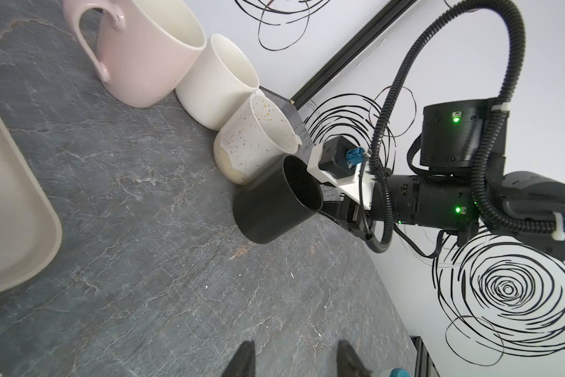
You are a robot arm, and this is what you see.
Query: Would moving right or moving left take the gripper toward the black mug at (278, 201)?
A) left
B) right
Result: A
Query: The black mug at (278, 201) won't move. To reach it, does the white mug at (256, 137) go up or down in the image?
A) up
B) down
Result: B
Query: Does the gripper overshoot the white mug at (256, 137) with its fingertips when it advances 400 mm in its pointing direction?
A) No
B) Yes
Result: B
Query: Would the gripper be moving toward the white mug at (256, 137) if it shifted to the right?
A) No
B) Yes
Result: A
